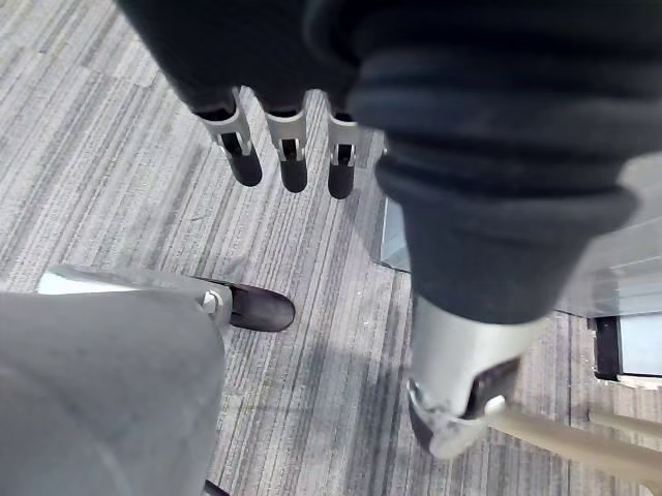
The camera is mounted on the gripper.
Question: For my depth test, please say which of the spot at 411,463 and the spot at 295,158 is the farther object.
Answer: Of the spot at 411,463 and the spot at 295,158, the more remote from the camera is the spot at 411,463.

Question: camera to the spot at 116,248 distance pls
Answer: The z-distance from the camera to the spot at 116,248 is 19.2 in.

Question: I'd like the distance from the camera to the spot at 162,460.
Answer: The camera sees the spot at 162,460 at a depth of 5.0 in.

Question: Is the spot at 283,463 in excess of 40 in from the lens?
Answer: No

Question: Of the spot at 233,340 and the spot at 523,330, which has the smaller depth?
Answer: Of the spot at 523,330 and the spot at 233,340, the one nearer the lens is the spot at 523,330.

